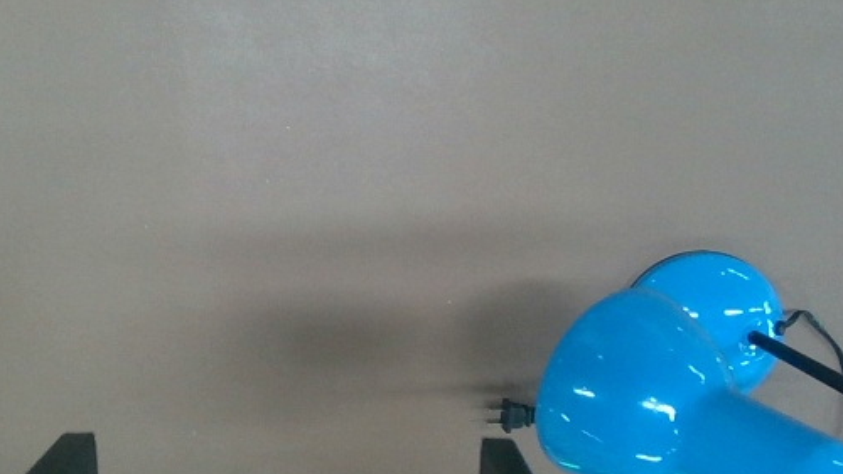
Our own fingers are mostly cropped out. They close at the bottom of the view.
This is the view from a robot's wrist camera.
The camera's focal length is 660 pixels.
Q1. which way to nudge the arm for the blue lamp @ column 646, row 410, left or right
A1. The blue lamp @ column 646, row 410? right.

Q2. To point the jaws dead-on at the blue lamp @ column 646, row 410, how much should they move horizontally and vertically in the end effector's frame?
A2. Go 166 mm right and 56 mm down.

